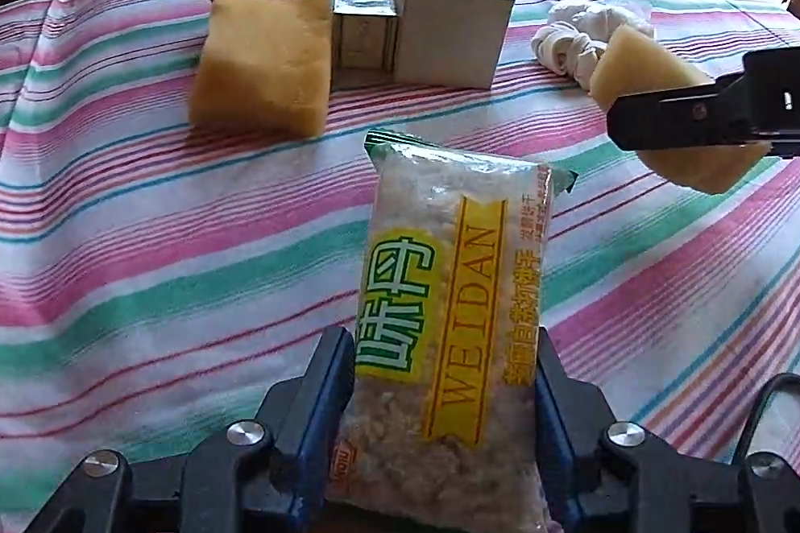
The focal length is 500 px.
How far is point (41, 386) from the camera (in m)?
0.104
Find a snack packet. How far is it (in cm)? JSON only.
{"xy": [437, 424], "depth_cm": 9.3}
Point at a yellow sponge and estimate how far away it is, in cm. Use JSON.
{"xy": [267, 50], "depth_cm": 18.1}
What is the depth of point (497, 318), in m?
0.101
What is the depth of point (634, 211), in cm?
19.4
